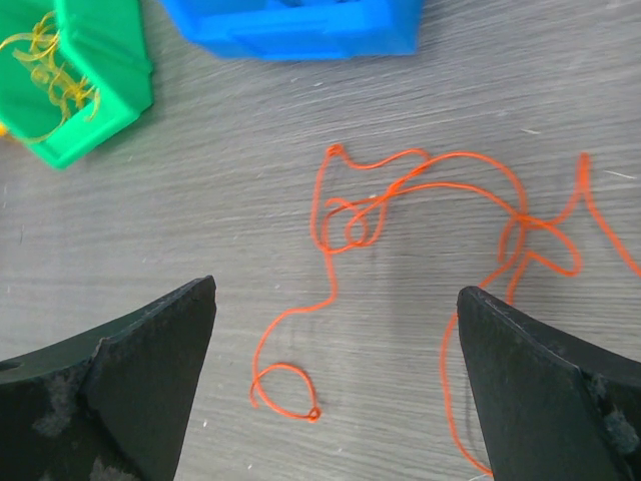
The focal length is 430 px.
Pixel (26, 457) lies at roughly 0.06 m from the camera.
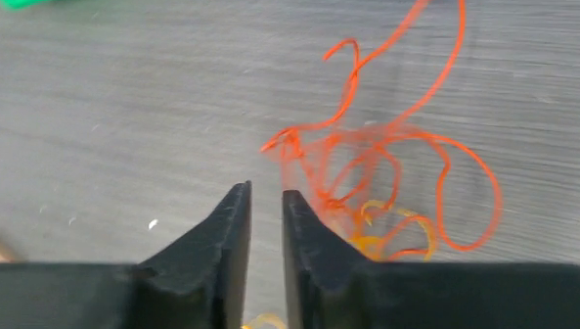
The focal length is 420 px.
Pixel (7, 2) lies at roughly 0.33 m from the camera.
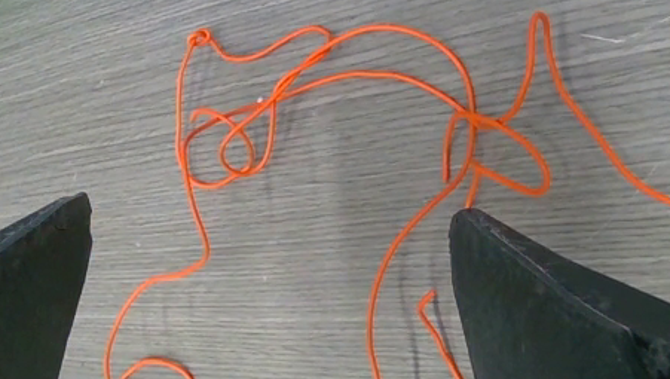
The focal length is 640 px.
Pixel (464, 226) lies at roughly 0.14 m from the camera.
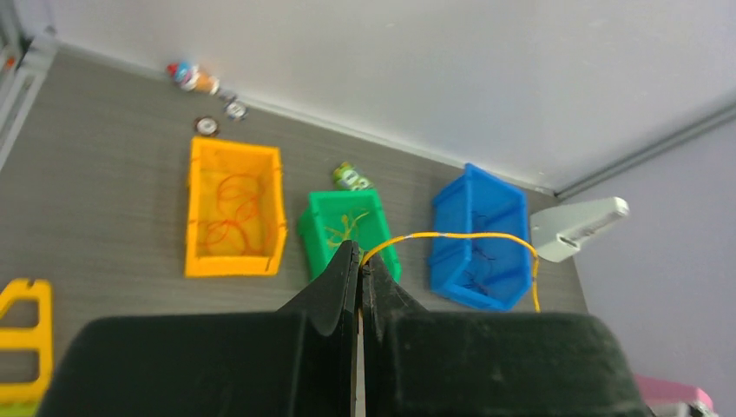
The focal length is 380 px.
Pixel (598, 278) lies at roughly 0.94 m from the camera.
